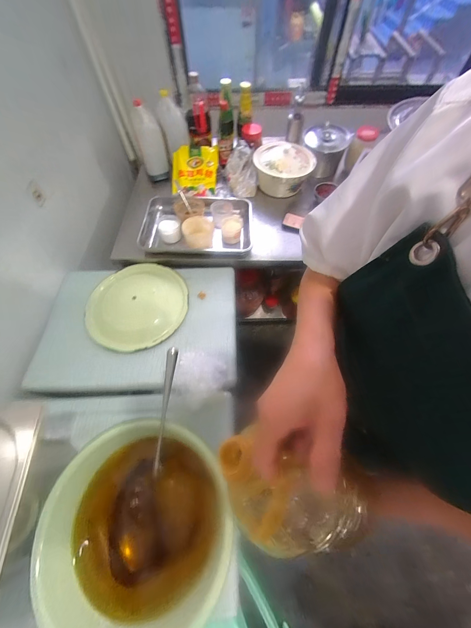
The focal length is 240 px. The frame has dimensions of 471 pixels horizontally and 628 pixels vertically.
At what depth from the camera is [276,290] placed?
129.3 centimetres

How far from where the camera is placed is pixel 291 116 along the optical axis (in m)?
0.91

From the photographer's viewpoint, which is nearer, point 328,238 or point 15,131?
point 328,238

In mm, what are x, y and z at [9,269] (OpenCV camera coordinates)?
(-690, -137, 733)

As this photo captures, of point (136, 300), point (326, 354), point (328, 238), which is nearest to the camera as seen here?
point (326, 354)

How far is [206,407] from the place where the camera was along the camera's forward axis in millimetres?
608

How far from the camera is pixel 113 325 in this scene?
692 millimetres

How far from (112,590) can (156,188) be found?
1.15m

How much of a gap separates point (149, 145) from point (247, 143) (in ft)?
1.22

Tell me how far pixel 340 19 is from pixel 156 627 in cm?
187.2

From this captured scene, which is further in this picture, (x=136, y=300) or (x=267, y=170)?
(x=267, y=170)

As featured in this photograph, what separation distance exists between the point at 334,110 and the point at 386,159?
117.6 cm

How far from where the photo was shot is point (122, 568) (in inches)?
16.85

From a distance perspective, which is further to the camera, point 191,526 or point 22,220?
point 22,220

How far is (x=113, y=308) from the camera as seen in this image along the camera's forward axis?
27.81 inches

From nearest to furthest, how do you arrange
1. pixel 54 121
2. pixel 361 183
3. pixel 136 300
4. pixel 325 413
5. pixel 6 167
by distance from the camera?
pixel 325 413, pixel 361 183, pixel 136 300, pixel 6 167, pixel 54 121

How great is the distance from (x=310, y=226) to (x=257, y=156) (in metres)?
0.74

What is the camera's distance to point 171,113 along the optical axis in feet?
2.91

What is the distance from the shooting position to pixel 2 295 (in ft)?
2.38

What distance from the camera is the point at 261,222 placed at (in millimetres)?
883

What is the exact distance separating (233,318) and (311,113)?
103.4 cm

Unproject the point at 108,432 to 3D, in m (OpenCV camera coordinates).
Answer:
(-0.239, 0.223, 0.450)

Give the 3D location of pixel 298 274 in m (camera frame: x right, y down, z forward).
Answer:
(0.336, -0.210, 1.279)
